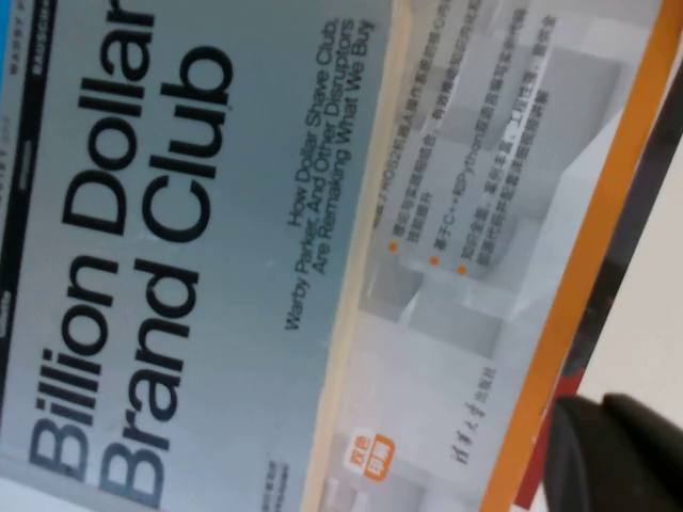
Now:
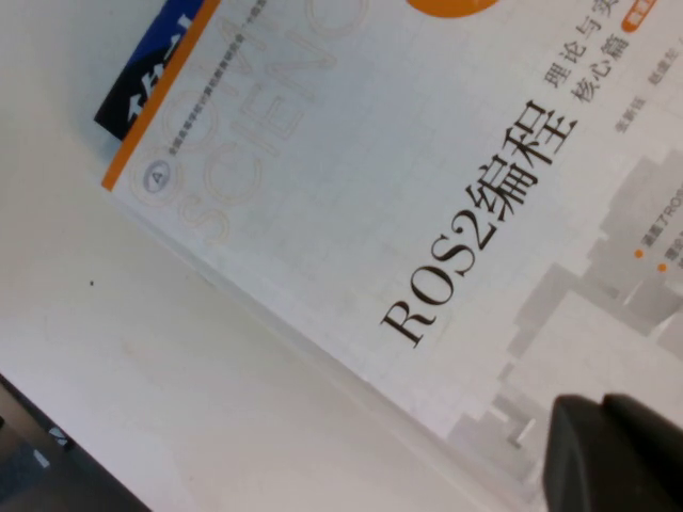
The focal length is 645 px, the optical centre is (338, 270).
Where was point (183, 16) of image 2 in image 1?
out of view
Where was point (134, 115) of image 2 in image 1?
out of view
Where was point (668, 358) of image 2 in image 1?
[423, 340]
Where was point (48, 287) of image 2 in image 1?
out of view
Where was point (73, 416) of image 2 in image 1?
out of view
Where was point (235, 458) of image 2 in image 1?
out of view
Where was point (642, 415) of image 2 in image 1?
on the gripper
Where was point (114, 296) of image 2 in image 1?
out of view
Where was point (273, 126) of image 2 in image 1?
out of view
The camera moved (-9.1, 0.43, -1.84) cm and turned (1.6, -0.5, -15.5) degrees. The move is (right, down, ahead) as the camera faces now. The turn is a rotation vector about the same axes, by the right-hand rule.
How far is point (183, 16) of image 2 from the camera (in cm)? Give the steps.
Match in image 1: out of view, so can't triangulate
Estimated depth: about 28.7 cm
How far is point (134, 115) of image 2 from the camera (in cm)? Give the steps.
Match in image 1: out of view, so can't triangulate
Estimated depth: about 30.0 cm
